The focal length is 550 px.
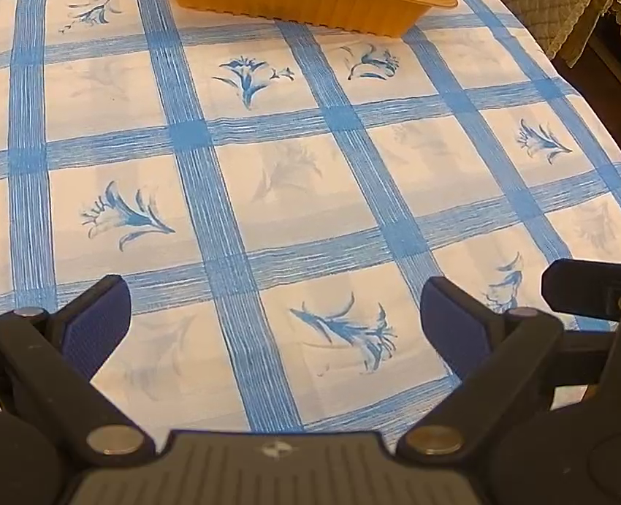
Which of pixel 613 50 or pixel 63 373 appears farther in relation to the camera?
pixel 613 50

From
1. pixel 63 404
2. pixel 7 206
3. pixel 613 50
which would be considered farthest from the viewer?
pixel 613 50

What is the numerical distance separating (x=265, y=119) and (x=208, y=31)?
113 millimetres

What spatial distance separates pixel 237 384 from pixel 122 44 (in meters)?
0.30

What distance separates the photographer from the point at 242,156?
1.242ft

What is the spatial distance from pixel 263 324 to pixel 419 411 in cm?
10.7

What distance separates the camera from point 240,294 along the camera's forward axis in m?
0.33

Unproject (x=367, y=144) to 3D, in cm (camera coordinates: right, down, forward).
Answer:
(4.4, -8.2, 41.0)

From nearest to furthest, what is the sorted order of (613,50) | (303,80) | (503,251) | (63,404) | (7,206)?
(63,404)
(7,206)
(503,251)
(303,80)
(613,50)

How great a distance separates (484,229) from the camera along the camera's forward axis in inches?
15.35

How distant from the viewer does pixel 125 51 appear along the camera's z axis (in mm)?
409

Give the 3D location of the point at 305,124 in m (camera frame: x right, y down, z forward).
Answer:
(-0.003, -0.097, 0.407)

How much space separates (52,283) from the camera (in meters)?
0.30

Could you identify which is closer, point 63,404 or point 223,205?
point 63,404

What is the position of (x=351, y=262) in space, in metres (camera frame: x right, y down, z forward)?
(0.027, 0.006, 0.354)

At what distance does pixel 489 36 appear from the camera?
0.53 meters

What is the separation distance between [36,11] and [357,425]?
434 mm

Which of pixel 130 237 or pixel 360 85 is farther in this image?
pixel 360 85

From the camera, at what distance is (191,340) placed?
1.002 feet

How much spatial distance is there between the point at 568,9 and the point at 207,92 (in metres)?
0.81

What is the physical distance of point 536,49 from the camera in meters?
0.53

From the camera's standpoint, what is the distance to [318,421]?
0.976ft

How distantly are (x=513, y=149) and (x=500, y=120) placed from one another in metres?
0.03
